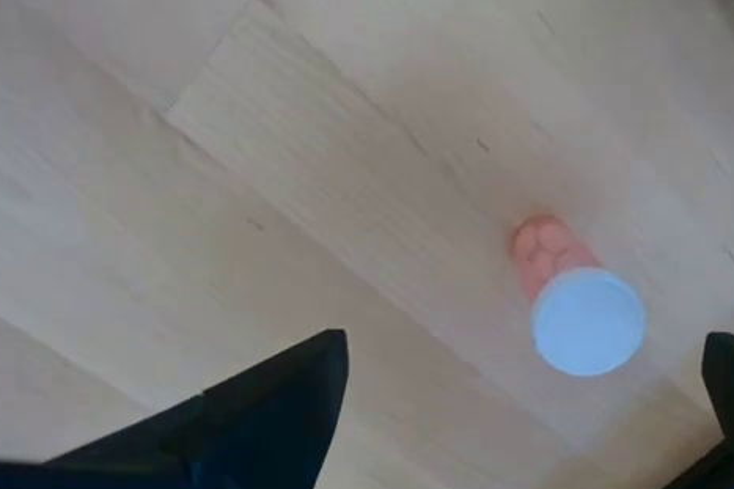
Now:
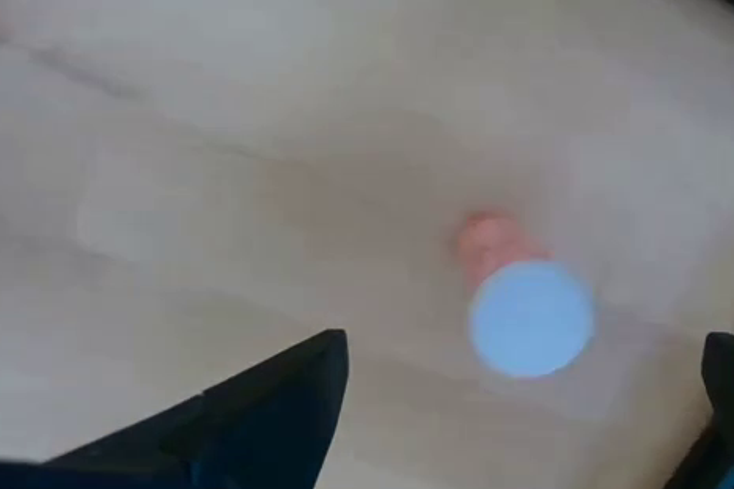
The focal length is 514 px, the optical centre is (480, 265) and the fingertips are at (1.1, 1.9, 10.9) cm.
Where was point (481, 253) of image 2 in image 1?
[543, 255]
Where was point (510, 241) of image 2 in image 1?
[573, 248]
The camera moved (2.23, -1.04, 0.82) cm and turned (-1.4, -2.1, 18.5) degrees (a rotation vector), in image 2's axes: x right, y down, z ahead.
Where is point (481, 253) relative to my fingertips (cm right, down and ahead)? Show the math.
Match in image 1: (543, 255)
Lens distortion: small
With the camera's turn undone = (543, 255) rotated by (1.4, 2.1, -18.5) degrees = (553, 220)
Parallax in x = 553 - 481 = 72 px
Pixels from centre = 553 - 480 = 73 px
Depth = (focal length · move right - pixels from centre · move ahead) / parallax = (514 · 2.23 - 73 · 0.82) / 72 = (1146.22 - 59.86) / 72 = 1086.36 / 72 = 15.1 cm
Right of the camera = (x - centre x) · depth / focal length = (481 - 480) · 15.1 / 514 = 0.0 cm
Down from the camera = (y - centre y) · depth / focal length = (253 - 265) · 15.1 / 514 = -0.4 cm
From the fingertips = (right, down, depth) - fingertips = (0.0, -0.4, 15.1) - (1.1, 1.9, 10.9) = (-1.1, -2.3, 4.2) cm
Between the fingers? no
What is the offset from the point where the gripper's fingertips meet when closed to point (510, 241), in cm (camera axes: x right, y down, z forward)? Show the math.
Match in image 1: (573, 248)
Lens distortion: small
With the camera's turn undone = (573, 248) rotated by (1.4, 2.1, -18.5) degrees = (580, 204)
Parallax in x = 580 - 510 = 70 px
Pixels from centre = 580 - 480 = 100 px
Depth = (focal length · move right - pixels from centre · move ahead) / parallax = (514 · 2.23 - 100 · 0.82) / 70 = (1146.22 - 82) / 70 = 1064.22 / 70 = 15.2 cm
Right of the camera = (x - centre x) · depth / focal length = (510 - 480) · 15.2 / 514 = 0.9 cm
Down from the camera = (y - centre y) · depth / focal length = (241 - 265) · 15.2 / 514 = -0.7 cm
From the fingertips = (right, down, depth) - fingertips = (0.9, -0.7, 15.2) - (1.1, 1.9, 10.9) = (-0.2, -2.6, 4.3) cm
Between the fingers? no
